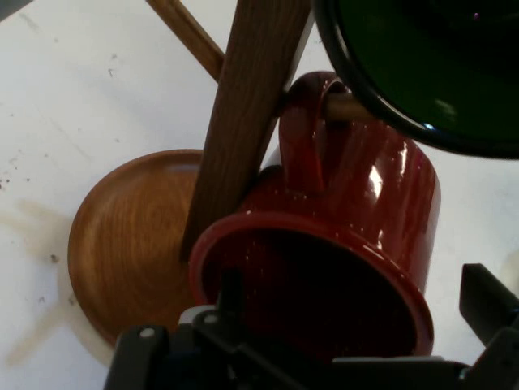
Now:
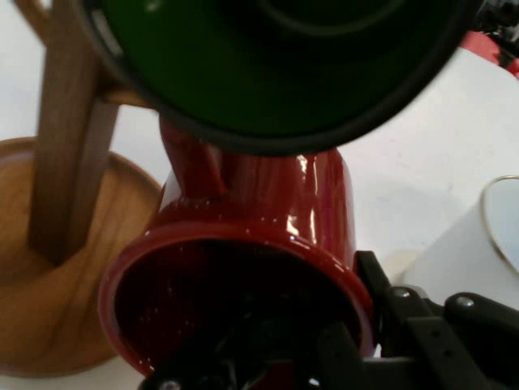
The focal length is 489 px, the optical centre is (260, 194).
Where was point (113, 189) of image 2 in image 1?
hidden
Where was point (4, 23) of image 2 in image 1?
[125, 31]
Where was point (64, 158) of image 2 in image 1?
[231, 164]
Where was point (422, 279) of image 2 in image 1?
out of view
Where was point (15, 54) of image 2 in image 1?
[139, 60]
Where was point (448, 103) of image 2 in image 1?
out of view
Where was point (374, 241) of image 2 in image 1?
[498, 236]
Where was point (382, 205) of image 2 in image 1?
[503, 197]
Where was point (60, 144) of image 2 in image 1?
[229, 151]
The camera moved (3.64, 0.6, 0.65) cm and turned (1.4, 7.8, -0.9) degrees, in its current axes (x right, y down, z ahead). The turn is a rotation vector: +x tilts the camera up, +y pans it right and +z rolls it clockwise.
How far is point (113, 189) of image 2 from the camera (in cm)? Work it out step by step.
In image 1: hidden, so can't triangulate
Depth by eye ≈ 31.8 cm
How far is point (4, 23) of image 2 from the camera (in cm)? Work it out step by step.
In image 1: (125, 31)
Lens distortion: small
With the camera's turn undone = (125, 31) rotated by (-1.4, -7.8, 0.9) degrees = (54, 34)
Parallax in x = 54 - 4 = 50 px
Pixels from centre = 54 - 260 = -206 px
Depth = (focal length * move right - pixels from centre * move ahead) / parallax = (489 * 3.64 - (-206) * 0.65) / 50 = (1779.96 - (-133.9)) / 50 = 1913.86 / 50 = 38.3 cm
